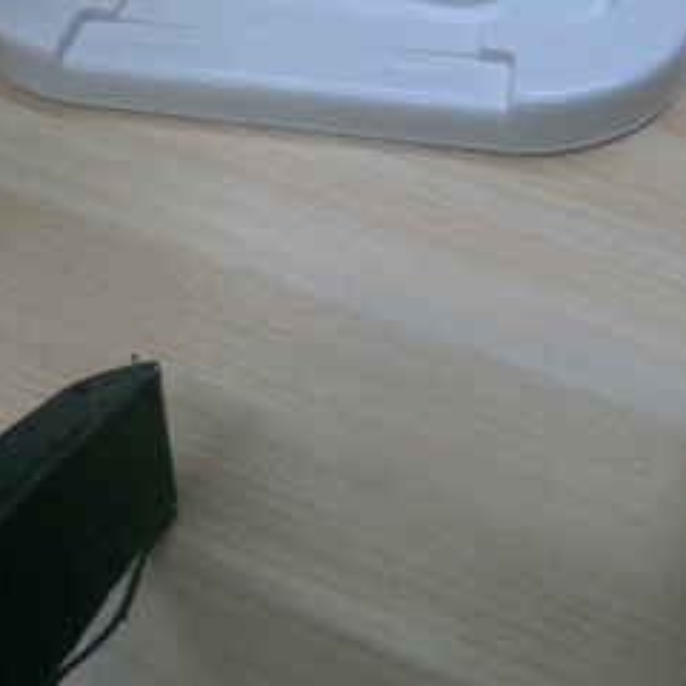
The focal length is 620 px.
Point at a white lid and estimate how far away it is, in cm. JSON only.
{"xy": [490, 75], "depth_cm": 12.5}
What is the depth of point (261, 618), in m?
0.090
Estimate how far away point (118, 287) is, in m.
0.116
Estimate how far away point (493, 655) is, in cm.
8.7
